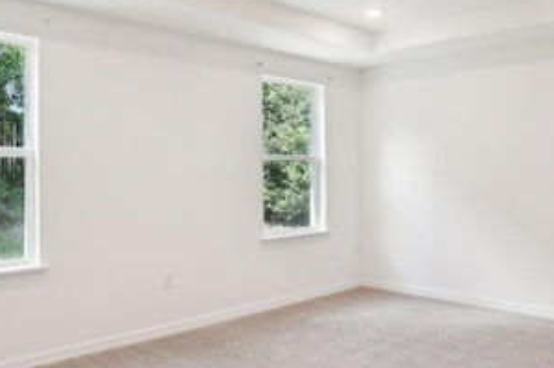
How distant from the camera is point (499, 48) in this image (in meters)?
5.00

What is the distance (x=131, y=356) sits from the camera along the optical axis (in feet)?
12.9

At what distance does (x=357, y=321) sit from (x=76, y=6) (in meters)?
3.09

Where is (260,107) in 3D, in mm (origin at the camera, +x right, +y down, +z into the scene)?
(-137, -663, 5129)

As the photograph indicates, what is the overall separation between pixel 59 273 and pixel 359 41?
3.09 meters

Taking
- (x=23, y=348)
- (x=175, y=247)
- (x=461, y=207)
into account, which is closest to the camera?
(x=23, y=348)

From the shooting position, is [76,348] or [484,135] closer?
[76,348]

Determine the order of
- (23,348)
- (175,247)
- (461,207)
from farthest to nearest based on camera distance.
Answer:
(461,207)
(175,247)
(23,348)

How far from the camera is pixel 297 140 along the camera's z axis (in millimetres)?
5647

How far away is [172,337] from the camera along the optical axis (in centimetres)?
436

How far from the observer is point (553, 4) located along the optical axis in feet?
13.7

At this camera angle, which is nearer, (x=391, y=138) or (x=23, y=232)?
(x=23, y=232)

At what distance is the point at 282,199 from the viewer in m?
5.49

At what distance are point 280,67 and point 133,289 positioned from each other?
2.34 metres

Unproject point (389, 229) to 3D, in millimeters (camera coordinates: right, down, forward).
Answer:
(1137, 452, 5932)

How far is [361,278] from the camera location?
6.18 metres

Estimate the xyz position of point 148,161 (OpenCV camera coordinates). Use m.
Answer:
(-0.93, -0.17, 4.33)

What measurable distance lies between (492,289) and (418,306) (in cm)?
66

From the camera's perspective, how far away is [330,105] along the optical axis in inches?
229

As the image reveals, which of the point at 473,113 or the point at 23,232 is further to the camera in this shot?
the point at 473,113

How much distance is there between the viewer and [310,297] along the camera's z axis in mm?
5572

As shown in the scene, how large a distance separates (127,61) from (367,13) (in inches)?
74.7

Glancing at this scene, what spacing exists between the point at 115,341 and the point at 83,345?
23cm
